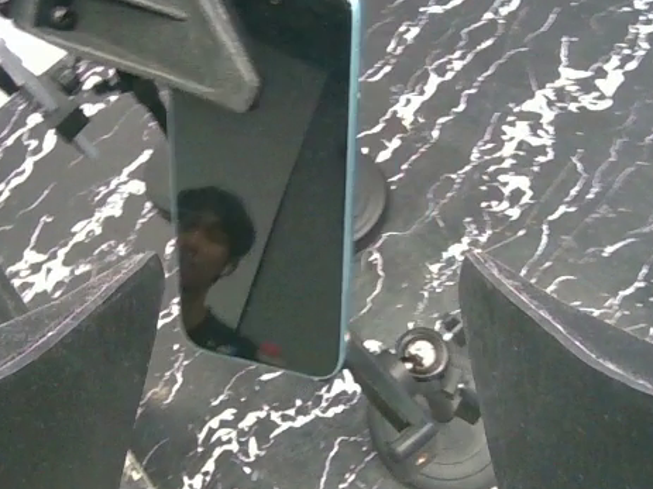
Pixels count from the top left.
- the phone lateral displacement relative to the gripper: 1.7 centimetres to the left
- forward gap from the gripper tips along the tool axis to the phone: 5.4 centimetres
